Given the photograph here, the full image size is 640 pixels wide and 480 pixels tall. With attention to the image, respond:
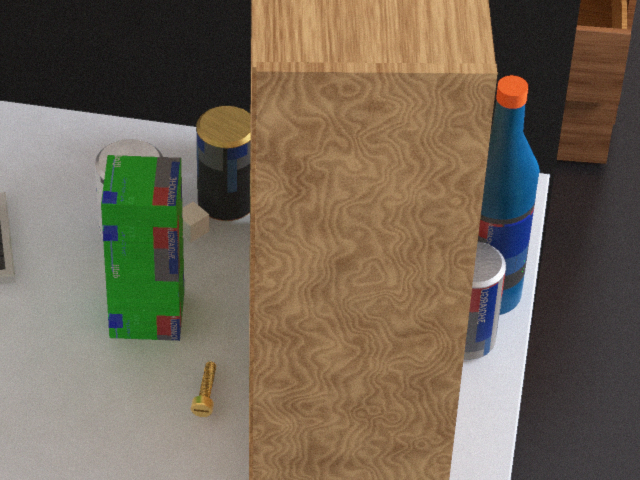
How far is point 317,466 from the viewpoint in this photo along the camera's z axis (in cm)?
206.7

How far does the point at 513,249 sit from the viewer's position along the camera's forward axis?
2261mm

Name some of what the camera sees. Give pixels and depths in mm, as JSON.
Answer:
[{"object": "bolt", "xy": [203, 399], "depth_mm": 2211}, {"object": "box", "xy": [143, 247], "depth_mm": 2191}]

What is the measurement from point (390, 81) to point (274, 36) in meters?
0.102

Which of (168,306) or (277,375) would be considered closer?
(277,375)

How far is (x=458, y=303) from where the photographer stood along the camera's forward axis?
1.902m

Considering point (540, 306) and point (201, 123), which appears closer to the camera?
point (201, 123)

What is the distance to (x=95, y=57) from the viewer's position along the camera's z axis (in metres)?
2.852

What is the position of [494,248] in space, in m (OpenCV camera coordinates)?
(0.181, 0.009, 2.234)

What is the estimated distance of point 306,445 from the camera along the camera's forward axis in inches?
80.45

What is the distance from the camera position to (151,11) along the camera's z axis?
9.115 ft

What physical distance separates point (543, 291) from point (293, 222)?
64.46 inches

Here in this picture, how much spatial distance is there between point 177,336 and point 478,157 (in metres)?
0.612

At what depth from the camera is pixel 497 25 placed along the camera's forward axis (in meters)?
2.701

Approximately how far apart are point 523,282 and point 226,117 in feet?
1.213

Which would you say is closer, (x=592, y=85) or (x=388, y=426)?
(x=388, y=426)

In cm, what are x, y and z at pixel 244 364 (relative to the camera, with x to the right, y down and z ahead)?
(-8.0, 13.1, 227.4)

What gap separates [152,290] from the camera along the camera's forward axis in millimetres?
2237
